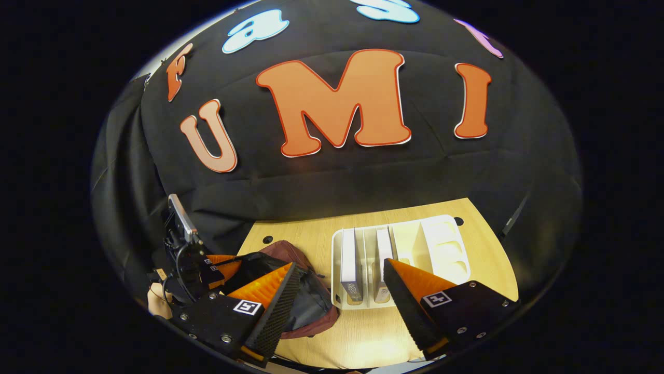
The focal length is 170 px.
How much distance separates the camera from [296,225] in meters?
0.748

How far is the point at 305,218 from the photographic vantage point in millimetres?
741

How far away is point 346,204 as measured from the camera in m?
0.646

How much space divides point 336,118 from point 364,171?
0.687 feet

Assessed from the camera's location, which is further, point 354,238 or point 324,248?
point 324,248

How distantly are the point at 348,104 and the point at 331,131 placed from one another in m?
0.092

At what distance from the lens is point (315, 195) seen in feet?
1.972

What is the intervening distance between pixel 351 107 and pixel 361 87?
0.207 ft

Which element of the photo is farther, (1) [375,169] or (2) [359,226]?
(2) [359,226]

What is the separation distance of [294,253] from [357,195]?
0.314m

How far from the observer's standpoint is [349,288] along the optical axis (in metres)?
0.289

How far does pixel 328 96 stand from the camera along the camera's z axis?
328 millimetres

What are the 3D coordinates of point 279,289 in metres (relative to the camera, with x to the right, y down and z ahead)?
(-0.039, 0.082, 0.099)

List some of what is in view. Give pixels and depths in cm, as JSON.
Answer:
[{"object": "white bookshelf", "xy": [446, 244], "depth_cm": 33.9}]

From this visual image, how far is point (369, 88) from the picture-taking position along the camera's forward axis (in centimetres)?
30.5

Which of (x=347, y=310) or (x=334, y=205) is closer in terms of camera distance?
(x=347, y=310)

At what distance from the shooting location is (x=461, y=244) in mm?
312

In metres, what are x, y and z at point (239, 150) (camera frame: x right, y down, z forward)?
(-0.291, -0.146, 0.450)
